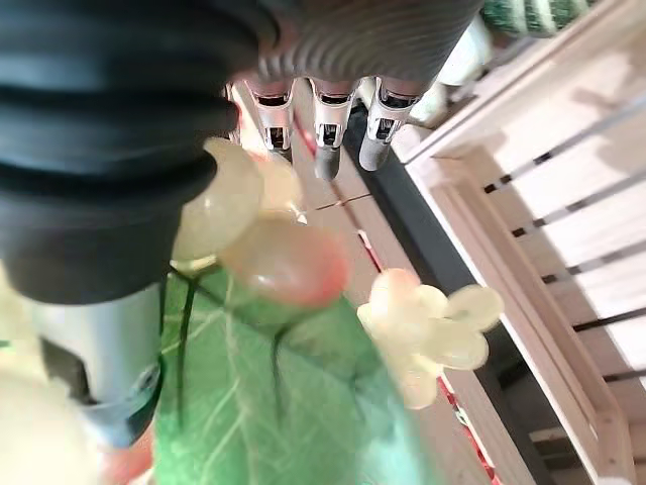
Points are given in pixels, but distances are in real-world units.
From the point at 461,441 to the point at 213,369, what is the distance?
36.0 centimetres

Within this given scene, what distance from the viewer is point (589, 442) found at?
0.378 metres

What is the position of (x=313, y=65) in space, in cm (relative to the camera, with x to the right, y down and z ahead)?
(0.2, -4.9, 8.1)

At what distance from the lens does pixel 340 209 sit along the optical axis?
1.267 feet

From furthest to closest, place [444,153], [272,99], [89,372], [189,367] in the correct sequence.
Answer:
[444,153], [272,99], [189,367], [89,372]

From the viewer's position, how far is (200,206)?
3.05 inches

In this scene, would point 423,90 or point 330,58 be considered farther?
point 423,90

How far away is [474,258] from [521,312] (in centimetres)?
10.9

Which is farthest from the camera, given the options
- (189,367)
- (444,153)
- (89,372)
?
(444,153)

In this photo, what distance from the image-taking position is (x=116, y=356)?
6.6 centimetres

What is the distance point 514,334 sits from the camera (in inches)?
15.17

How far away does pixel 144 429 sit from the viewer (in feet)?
0.288

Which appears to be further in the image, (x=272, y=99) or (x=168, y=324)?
(x=272, y=99)

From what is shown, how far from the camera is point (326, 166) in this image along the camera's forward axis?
0.176 metres

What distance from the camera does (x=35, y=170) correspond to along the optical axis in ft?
0.150

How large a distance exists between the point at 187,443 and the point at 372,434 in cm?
5.7

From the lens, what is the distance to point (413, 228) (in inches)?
16.93

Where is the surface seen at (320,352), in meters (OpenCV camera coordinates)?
(0.004, 0.030, 0.102)

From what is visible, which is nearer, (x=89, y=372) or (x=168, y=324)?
(x=89, y=372)

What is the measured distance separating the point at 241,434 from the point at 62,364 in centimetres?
5.0

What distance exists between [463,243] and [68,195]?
41.4 centimetres

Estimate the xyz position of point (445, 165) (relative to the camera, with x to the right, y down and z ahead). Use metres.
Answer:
(0.176, -0.118, 0.406)

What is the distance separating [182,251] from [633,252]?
523 mm
